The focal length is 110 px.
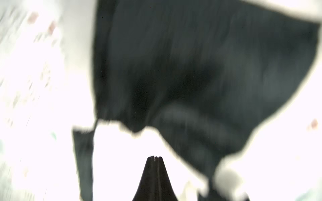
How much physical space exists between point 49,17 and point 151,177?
7.86 inches

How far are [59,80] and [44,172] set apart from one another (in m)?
0.17

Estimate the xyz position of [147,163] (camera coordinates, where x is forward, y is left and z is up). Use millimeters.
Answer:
(84, 7, -44)

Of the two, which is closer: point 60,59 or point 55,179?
point 60,59

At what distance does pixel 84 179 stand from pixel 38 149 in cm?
8.9

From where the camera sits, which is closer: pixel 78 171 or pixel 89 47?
pixel 89 47

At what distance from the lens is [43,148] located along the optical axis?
183 millimetres

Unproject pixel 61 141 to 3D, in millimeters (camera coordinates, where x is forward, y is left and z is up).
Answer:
(173, 146, -61)

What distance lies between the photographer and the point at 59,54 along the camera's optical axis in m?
0.14

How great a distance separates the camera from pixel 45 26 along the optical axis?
0.463 feet

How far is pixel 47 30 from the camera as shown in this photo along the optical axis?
14.2cm

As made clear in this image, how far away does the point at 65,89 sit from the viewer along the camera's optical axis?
14.7cm

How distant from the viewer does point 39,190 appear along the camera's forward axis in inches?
8.54

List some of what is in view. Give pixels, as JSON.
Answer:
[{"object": "black square", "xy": [192, 70]}]

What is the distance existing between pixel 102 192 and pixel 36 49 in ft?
0.73

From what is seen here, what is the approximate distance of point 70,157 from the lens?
0.589 ft

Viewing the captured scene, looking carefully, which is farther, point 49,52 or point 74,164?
point 74,164

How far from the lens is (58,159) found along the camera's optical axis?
18.5 cm
